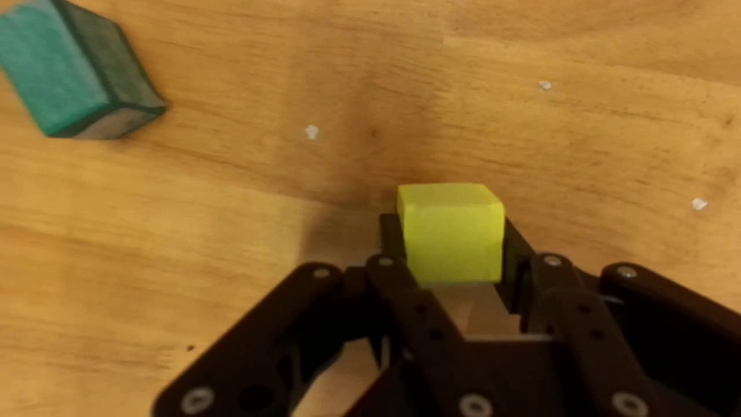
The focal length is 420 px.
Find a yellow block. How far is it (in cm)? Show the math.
Pixel: (452, 237)
Edge pixels: (402, 233), (504, 233)
Span in the image = 504 − 402 = 102 px
Actual span ≈ 3.5 cm
Depth = focal length × actual span / span in the image = 420 × 3.5 / 102 = 14.4 cm
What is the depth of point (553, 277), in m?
0.120
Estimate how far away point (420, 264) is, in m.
0.147
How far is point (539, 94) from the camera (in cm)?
17.7
